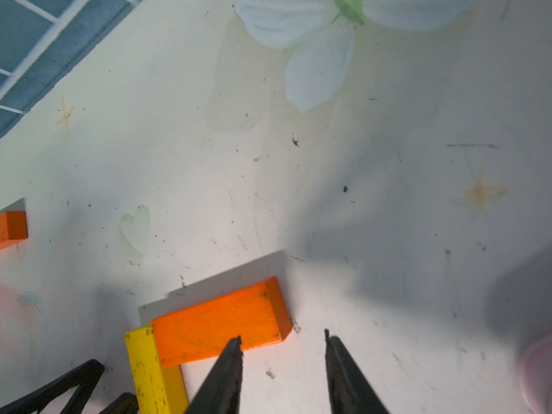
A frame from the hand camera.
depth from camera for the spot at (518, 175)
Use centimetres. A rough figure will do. 9 cm, roughly.
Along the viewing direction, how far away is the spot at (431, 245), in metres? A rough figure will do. The spot at (431, 245) sits about 0.10 m away.
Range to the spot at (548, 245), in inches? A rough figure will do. 3 in.
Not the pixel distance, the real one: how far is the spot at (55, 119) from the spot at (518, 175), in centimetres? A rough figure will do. approx 36 cm
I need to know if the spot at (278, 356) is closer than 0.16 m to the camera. yes
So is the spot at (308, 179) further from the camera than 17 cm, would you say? no
